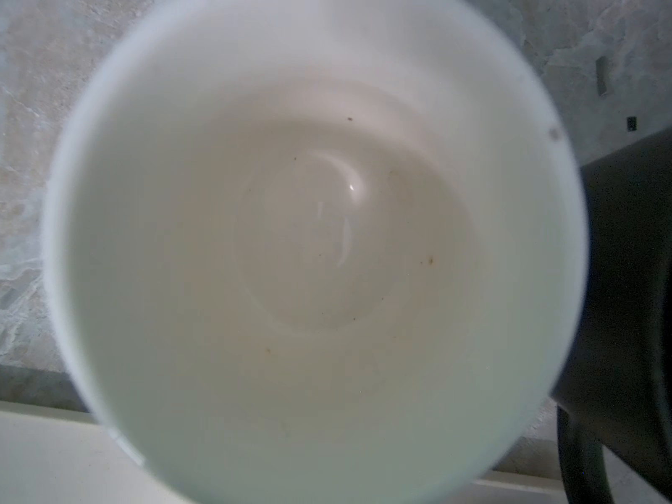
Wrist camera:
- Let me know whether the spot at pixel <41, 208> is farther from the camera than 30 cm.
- no
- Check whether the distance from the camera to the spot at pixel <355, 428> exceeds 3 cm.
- yes
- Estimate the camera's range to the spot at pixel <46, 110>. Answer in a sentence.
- I'd say 14.7 cm.
